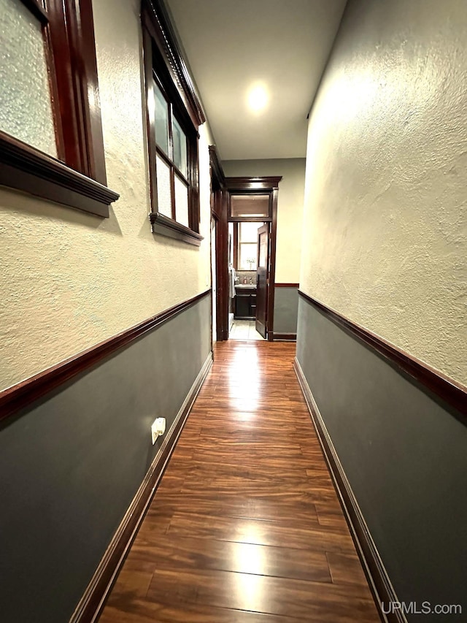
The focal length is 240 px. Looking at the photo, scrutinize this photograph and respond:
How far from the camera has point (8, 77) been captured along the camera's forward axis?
56 cm

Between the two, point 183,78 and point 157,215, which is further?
point 183,78

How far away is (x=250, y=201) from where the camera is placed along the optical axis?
15.6 feet

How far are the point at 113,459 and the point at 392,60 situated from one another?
1.87 m

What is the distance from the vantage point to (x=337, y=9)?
144 cm

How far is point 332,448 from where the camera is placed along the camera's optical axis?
1442 mm

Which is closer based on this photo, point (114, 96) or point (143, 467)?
point (114, 96)

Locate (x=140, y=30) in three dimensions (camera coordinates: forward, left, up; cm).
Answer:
(110, 43, 131)

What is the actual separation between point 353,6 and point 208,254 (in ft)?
6.61

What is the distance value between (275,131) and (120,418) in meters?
3.32

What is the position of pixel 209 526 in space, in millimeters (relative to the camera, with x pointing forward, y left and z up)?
(1129, 117, -1027)

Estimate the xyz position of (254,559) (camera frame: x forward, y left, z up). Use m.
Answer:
(1.00, -0.09, -1.05)

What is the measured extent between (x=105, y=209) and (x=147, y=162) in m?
0.51

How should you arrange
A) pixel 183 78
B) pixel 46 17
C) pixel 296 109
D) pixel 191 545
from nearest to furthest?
pixel 46 17
pixel 191 545
pixel 183 78
pixel 296 109

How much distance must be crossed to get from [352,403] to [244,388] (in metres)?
1.35

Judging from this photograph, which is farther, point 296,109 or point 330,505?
point 296,109

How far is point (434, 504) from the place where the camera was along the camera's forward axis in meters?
0.65

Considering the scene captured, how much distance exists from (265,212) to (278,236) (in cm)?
147

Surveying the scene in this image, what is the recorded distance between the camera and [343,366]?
1.34 metres

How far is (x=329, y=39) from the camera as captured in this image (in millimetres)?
1642

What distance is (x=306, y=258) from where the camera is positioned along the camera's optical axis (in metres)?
2.43

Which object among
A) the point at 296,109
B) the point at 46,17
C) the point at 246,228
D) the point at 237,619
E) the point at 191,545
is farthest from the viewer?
the point at 246,228

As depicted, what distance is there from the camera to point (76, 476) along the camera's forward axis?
0.74m
